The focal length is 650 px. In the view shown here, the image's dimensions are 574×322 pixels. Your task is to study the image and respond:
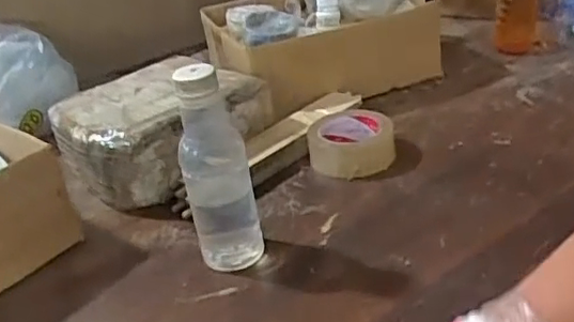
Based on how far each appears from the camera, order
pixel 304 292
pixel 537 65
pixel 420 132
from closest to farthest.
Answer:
pixel 304 292
pixel 420 132
pixel 537 65

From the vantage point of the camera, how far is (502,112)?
867 millimetres

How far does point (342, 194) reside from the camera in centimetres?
76.4

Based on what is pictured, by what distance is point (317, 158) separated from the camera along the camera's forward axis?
2.661ft

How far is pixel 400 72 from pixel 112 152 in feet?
1.58

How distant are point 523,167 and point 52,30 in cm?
81.1

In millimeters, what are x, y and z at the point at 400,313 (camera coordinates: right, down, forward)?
(101, 137, 580)

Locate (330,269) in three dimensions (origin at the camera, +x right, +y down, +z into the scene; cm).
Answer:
(4.4, 10.7, 64.7)

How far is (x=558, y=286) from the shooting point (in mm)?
293

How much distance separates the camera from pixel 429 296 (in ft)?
1.92

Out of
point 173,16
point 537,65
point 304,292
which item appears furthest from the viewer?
point 173,16

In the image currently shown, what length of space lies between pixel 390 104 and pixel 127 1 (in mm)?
512

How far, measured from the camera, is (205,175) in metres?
0.62

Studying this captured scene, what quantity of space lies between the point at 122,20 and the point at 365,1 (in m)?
0.44

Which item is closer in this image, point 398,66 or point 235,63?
point 235,63

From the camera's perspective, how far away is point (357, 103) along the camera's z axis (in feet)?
2.94

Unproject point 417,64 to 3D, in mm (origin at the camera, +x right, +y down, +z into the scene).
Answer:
(206, -152, 1017)

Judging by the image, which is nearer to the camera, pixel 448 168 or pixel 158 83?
pixel 448 168

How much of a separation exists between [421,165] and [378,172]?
0.181 ft

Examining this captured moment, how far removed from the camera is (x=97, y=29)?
116.0cm

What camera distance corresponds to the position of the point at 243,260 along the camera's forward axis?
0.67 m

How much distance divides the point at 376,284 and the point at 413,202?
14.1cm
